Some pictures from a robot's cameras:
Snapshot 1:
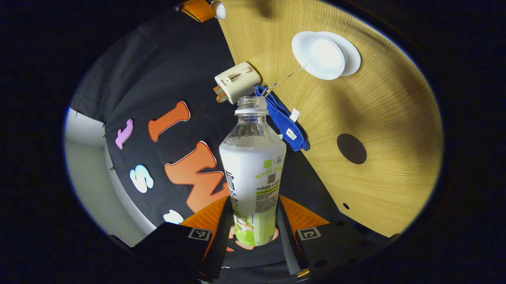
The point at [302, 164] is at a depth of 22.9 inches.
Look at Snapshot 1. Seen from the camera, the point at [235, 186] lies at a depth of 3.7 inches.
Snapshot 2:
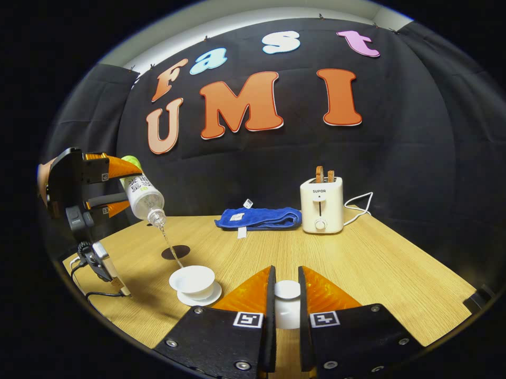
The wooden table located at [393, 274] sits 7.1 inches from the camera.
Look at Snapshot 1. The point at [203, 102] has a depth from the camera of 22.3 inches.
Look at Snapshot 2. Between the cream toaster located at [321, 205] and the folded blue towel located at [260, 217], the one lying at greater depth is the folded blue towel.
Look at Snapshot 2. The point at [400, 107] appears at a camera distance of 15.5 inches.
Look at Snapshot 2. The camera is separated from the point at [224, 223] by 24.8 inches.
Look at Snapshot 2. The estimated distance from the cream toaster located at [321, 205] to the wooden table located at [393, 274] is 11.0 inches.
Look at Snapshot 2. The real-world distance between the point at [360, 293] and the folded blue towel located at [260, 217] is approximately 17.8 inches.
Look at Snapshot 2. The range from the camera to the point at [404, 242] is 10.1 inches.
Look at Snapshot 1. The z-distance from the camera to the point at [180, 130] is 23.1 inches.
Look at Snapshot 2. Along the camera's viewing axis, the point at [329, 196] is 16.1 inches out.
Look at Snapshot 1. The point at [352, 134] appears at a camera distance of 8.9 inches.
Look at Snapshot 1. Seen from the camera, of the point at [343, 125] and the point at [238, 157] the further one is the point at [343, 125].
